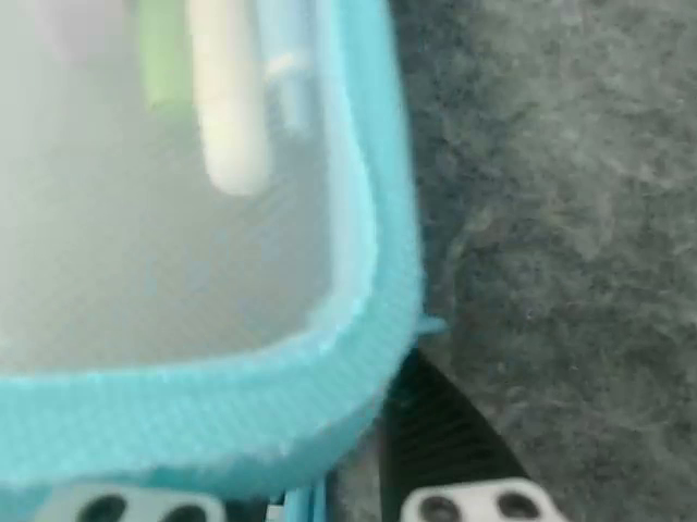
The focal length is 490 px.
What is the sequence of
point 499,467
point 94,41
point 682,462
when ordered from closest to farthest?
point 499,467 → point 682,462 → point 94,41

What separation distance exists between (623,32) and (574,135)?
29 mm

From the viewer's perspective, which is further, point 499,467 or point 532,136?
point 532,136

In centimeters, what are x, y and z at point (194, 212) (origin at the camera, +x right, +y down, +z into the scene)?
(-4.1, -1.2, 12.3)

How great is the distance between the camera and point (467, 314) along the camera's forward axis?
0.125m

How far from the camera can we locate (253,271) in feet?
0.400

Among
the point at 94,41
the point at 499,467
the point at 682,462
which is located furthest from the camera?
the point at 94,41

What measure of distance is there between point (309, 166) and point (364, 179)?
14 mm

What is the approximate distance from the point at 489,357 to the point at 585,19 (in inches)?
3.54

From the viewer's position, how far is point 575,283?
121 millimetres

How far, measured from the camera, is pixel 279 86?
0.127m

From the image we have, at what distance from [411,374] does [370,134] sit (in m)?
0.058

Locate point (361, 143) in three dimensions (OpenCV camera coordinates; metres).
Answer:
(0.001, -0.029, 0.120)

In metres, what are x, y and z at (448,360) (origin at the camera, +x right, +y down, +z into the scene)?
(0.023, 0.025, 0.126)

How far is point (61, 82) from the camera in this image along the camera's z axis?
0.129 metres

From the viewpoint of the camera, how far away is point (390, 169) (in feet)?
0.398

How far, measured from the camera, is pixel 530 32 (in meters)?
0.128

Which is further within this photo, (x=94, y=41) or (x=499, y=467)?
(x=94, y=41)

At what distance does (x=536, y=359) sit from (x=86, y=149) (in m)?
0.125

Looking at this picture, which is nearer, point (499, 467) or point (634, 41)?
point (499, 467)

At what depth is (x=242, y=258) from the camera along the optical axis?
0.123 m

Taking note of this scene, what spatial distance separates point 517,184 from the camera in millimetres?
125

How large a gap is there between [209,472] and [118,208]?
7.2 centimetres
